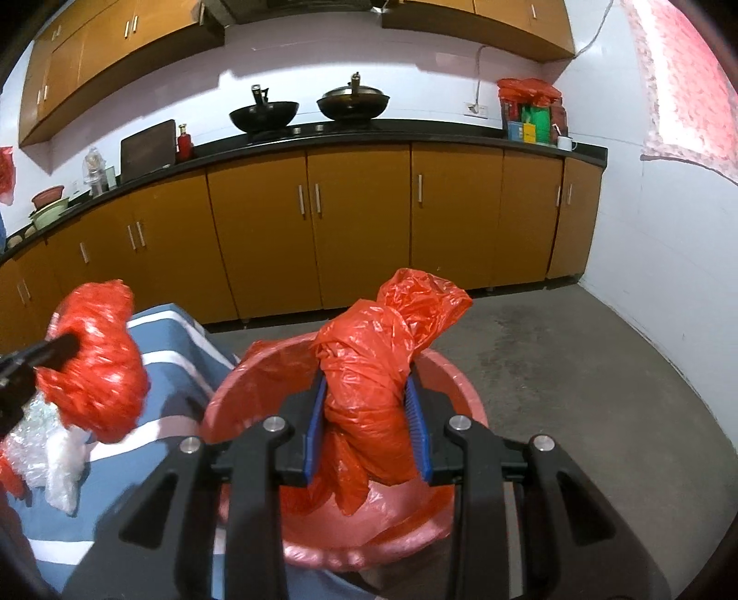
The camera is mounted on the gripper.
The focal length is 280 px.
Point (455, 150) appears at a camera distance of 934 millimeters.
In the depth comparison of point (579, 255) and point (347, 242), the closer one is point (347, 242).
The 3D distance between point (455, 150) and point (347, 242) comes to 558 millimeters.
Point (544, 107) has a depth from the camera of 1100 millimeters.
